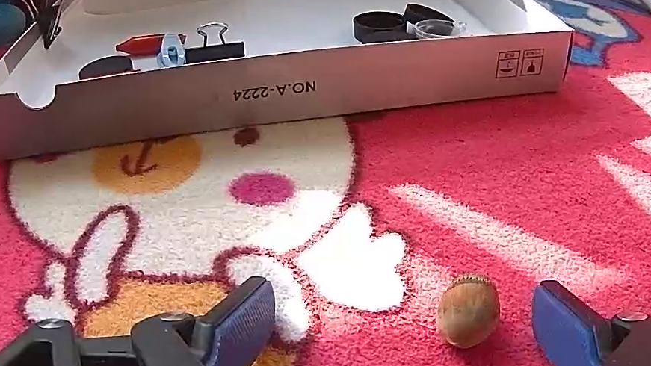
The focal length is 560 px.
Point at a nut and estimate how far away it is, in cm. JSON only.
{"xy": [469, 309], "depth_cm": 14.8}
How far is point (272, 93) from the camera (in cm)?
24.1
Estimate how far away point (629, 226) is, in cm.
20.0
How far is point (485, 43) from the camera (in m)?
0.259
